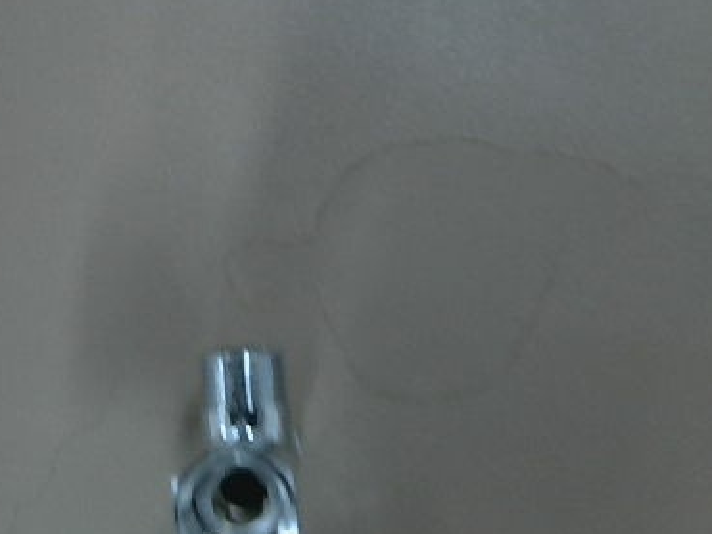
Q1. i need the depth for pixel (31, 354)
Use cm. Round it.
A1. 24 cm

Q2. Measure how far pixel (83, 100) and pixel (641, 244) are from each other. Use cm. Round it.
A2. 16 cm

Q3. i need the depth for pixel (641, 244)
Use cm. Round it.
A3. 24 cm

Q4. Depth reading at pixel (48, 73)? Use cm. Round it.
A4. 24 cm

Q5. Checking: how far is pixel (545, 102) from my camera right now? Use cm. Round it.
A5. 24 cm

